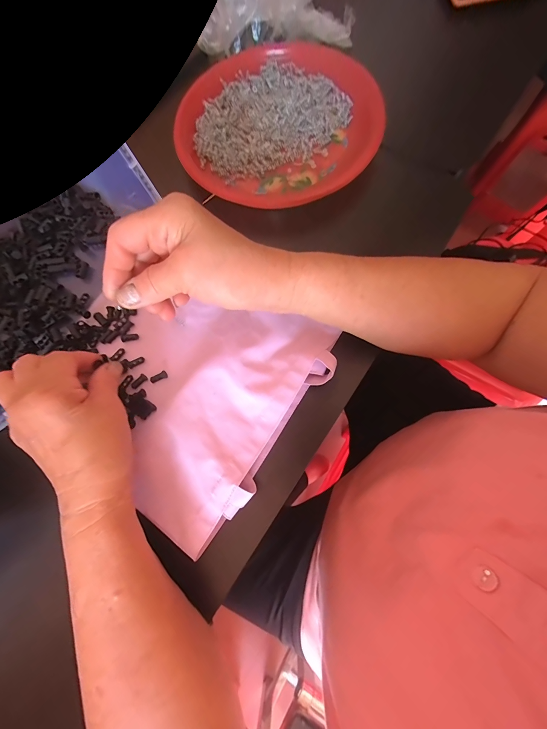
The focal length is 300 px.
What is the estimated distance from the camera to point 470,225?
1097 millimetres

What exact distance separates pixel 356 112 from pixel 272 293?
1.017 feet

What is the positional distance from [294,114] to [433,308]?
0.305 meters

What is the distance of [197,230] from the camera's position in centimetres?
18.5

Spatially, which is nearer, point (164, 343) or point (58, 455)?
point (58, 455)

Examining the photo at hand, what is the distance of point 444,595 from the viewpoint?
0.186 meters

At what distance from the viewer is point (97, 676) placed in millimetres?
184

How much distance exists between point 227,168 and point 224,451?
1.066 feet

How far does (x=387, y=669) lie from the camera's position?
0.586ft

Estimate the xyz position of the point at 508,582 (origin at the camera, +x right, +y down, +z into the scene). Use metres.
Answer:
(0.132, 0.123, 0.169)

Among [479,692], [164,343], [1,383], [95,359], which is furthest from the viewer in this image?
[164,343]

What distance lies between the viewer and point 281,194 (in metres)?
0.345

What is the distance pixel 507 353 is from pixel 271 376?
0.205 m

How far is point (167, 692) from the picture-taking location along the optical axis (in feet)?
0.606

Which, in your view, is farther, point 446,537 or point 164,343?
point 164,343

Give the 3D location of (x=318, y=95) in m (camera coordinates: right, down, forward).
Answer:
(0.055, -0.330, 0.374)

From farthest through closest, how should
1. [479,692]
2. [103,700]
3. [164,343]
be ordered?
[164,343]
[103,700]
[479,692]

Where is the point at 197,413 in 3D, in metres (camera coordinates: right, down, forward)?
(-0.069, 0.045, 0.271)

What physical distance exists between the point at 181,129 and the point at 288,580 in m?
0.612

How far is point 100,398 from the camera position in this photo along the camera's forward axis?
22.9 centimetres

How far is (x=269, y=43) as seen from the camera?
0.385 metres

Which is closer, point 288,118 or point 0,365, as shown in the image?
point 0,365

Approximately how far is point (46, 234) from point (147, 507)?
32.9cm
